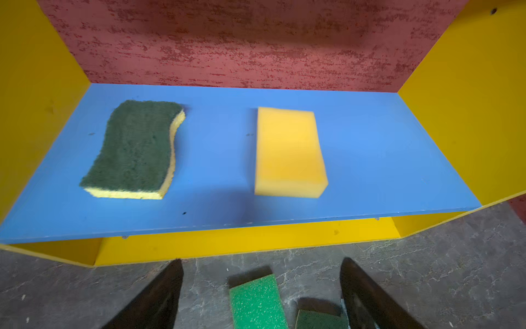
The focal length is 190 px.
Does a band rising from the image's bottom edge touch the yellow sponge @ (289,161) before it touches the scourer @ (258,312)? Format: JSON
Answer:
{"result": "no"}
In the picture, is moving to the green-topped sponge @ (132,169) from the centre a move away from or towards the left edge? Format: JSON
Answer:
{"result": "towards"}
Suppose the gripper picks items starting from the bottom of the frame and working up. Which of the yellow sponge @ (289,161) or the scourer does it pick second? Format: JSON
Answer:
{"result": "the yellow sponge"}
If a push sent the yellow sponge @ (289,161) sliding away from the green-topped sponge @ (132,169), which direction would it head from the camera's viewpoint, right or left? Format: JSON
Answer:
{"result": "right"}
